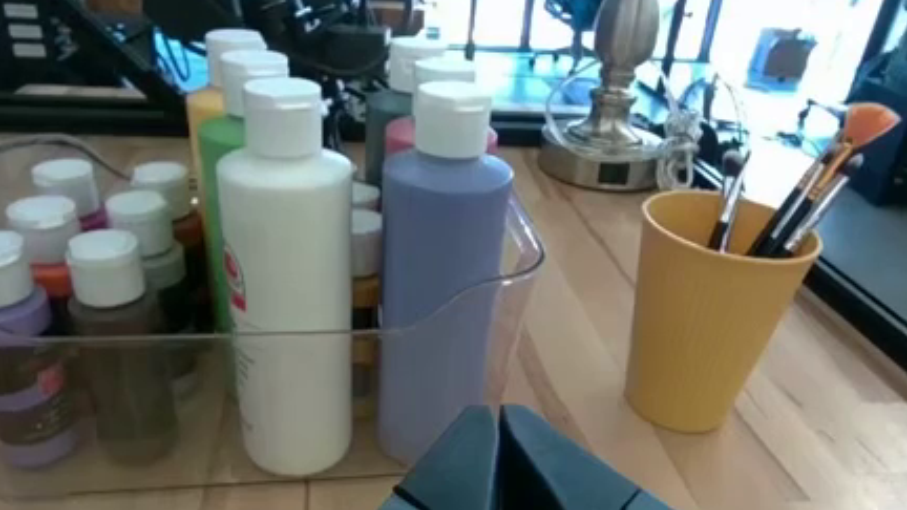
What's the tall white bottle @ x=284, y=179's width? Approximately 45 millimeters.
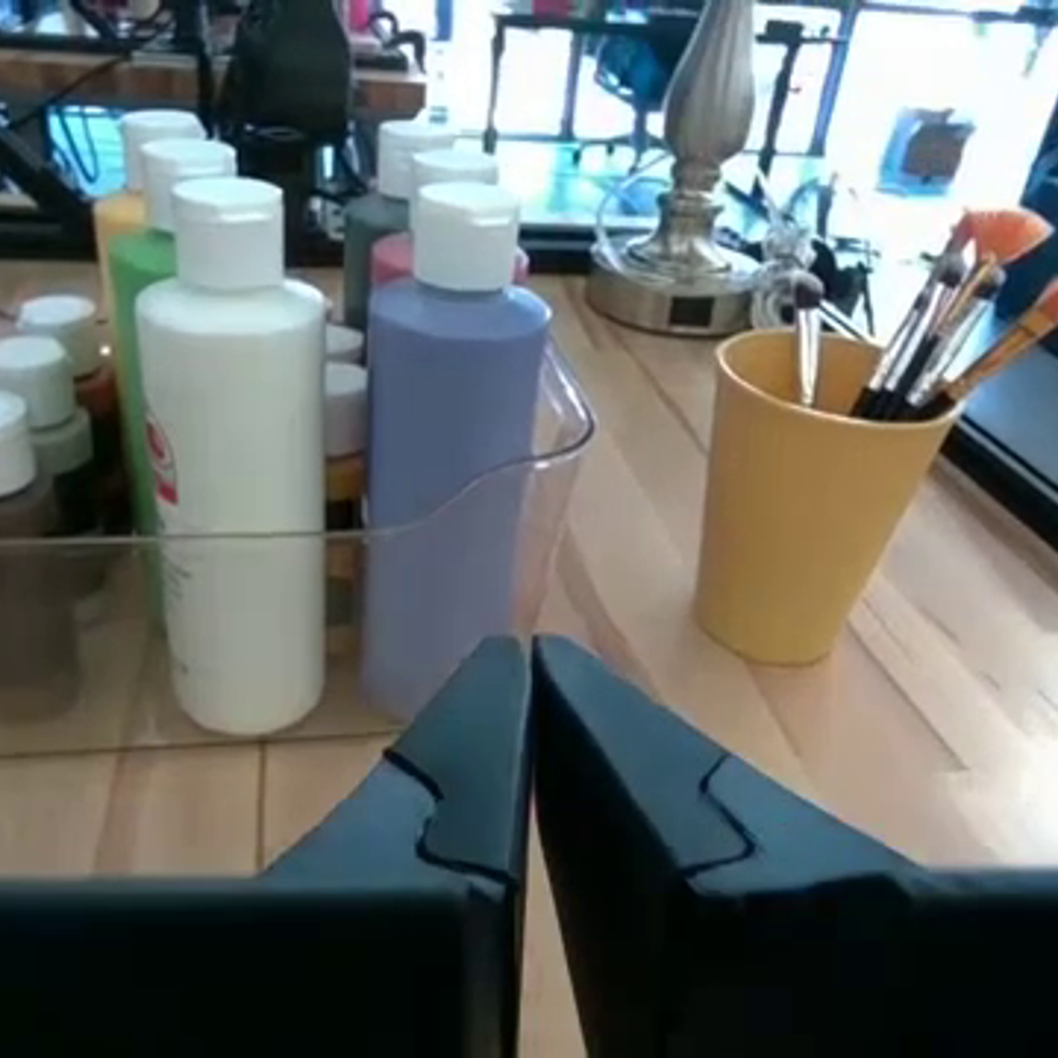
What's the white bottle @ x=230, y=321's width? Approximately 44 millimeters.
